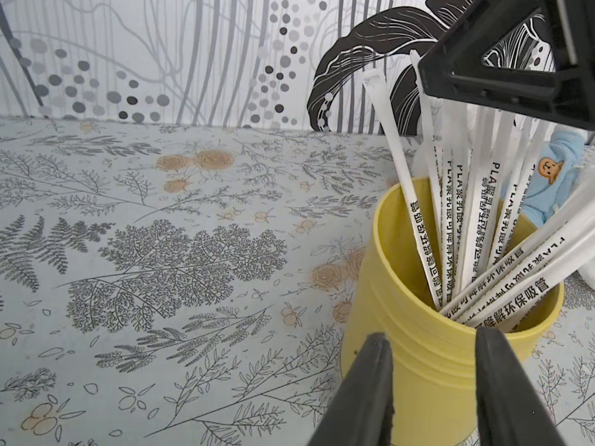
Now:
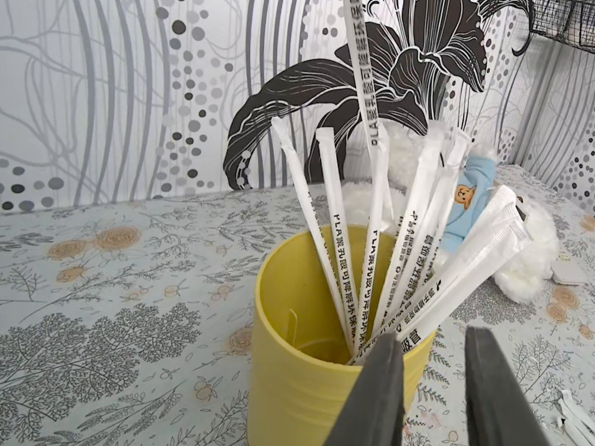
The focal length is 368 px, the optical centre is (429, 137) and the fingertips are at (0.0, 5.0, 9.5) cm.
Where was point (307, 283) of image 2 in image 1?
[401, 233]
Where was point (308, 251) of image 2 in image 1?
[401, 201]
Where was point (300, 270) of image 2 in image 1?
[396, 219]
